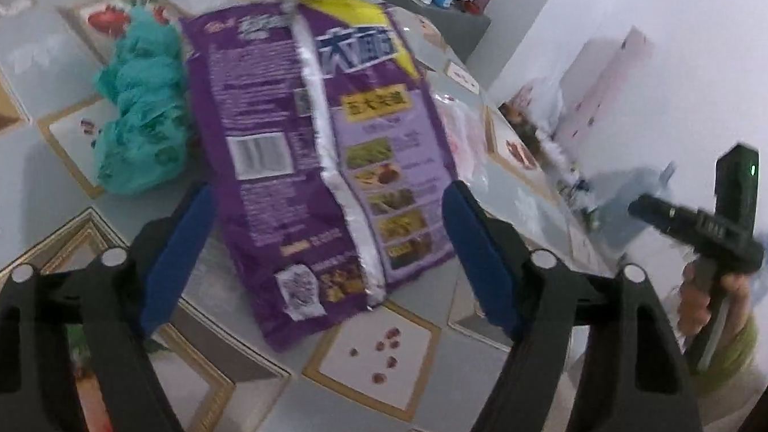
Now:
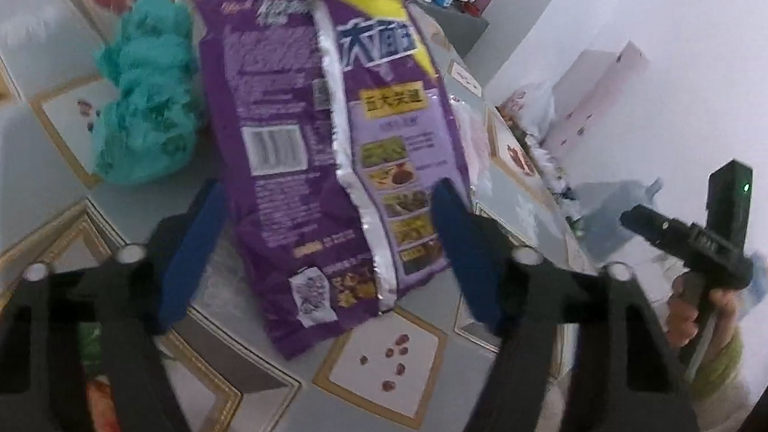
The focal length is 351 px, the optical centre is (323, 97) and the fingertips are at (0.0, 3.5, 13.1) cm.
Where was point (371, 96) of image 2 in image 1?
[353, 101]
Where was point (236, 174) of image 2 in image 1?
[223, 179]
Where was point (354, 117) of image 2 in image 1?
[337, 122]
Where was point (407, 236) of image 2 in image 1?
[394, 233]
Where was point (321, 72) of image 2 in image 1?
[302, 82]
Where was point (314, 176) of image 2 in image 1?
[300, 180]
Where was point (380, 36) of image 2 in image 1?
[360, 43]
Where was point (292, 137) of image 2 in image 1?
[277, 143]
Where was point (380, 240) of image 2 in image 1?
[365, 238]
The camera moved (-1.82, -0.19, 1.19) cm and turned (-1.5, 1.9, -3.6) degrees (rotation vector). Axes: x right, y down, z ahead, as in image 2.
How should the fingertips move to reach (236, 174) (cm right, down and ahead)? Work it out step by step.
In image 1: (223, 179)
Lens distortion: small
Corrected for the turn = (223, 179) rotated by (1.5, -1.9, 3.6) degrees = (206, 163)
Parallax in x = 206 - 236 = -30 px
Pixels from centre = 206 - 323 = -117 px
Depth = (focal length * move right - pixels from centre * move ahead) / parallax = (351 * (-1.82) - (-117) * 1.19) / (-30) = (-638.82 - (-139.23)) / (-30) = -499.59 / (-30) = 16.7 cm
Right of the camera ~ -4.3 cm
Down from the camera ~ 3.8 cm
Offset = (right, down, depth) - fingertips = (-4.3, 3.8, 16.7) - (0.0, 3.5, 13.1) = (-4.3, 0.3, 3.6) cm
Would closing now pinch that exact spot? no
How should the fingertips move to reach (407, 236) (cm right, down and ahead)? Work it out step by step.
In image 1: (394, 233)
Lens distortion: too large to triangulate
Depth by eye ~ 18.4 cm
Right of the camera ~ 4.8 cm
Down from the camera ~ 7.9 cm
Offset = (right, down, depth) - fingertips = (4.8, 7.9, 18.4) - (0.0, 3.5, 13.1) = (4.8, 4.4, 5.3) cm
Would closing now pinch that exact spot? no
